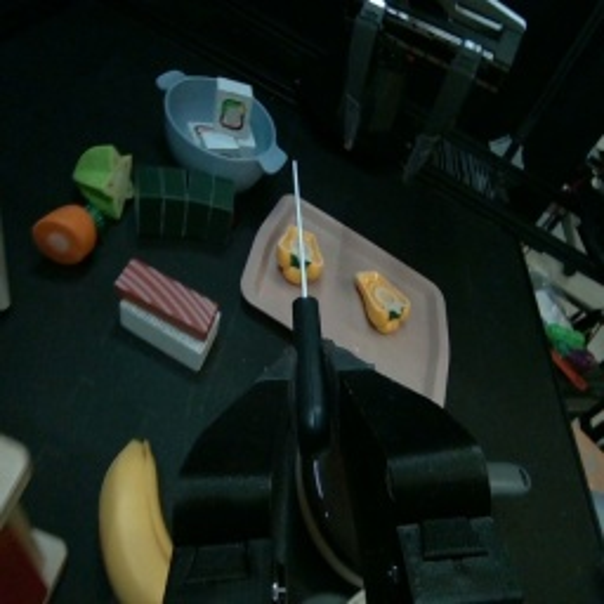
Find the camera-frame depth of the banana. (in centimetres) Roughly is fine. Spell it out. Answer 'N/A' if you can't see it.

Twenty-one centimetres

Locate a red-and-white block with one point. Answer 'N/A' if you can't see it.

(168,307)

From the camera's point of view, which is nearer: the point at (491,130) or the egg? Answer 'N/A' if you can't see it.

N/A

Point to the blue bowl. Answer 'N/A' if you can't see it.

(192,107)

